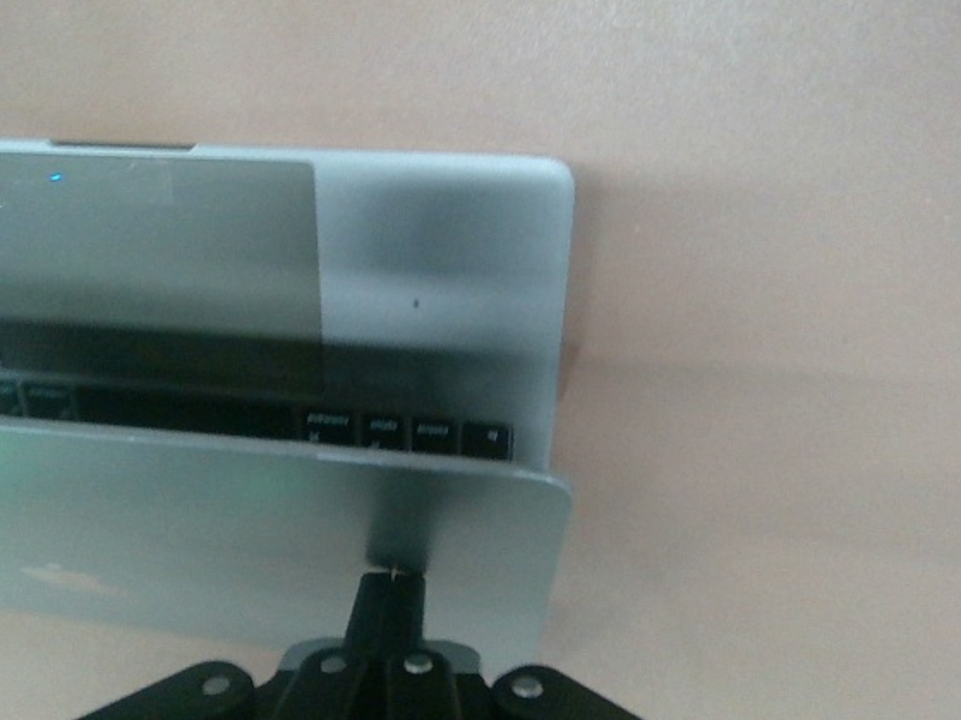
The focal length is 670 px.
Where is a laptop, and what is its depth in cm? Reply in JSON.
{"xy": [205, 384], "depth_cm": 24.8}
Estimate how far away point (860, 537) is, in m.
0.243
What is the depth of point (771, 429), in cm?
23.3
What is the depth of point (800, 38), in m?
0.188
